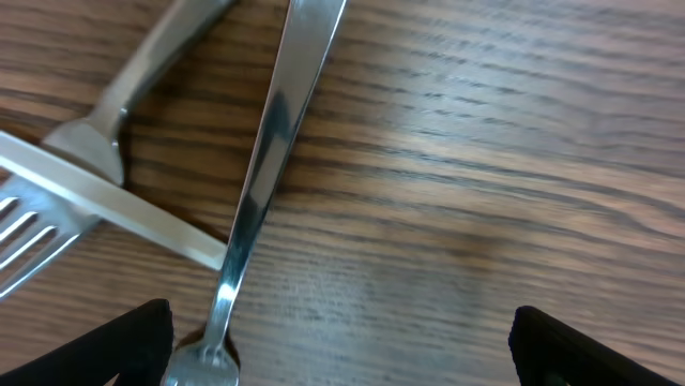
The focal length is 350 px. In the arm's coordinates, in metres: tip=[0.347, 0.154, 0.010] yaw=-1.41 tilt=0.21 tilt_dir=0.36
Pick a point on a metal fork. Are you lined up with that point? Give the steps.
Metal fork: pixel (81, 140)
Spot straight below the gripper: (342, 286)
Gap right in the picture: about -0.078 m
Gap up in the picture: about 0.046 m
Picture right, in the arm's axes = (cos(yaw), sin(yaw)) = (cos(-1.41), sin(-1.41)) = (0.160, -0.987)
Picture up, in the arm's axes = (-sin(yaw), cos(yaw)) = (0.987, 0.160)
Move = gap right * picture right + gap up * picture up = -0.078 * (0.160, -0.987) + 0.046 * (0.987, 0.160) = (0.033, 0.084) m
Target = tip + move = (0.347, 0.154) + (0.033, 0.084) = (0.380, 0.238) m
Distance to move = sqrt(0.033^2 + 0.084^2) = 0.090 m
Lined up (within 0.02 m)? 0.090 >= 0.02, so no
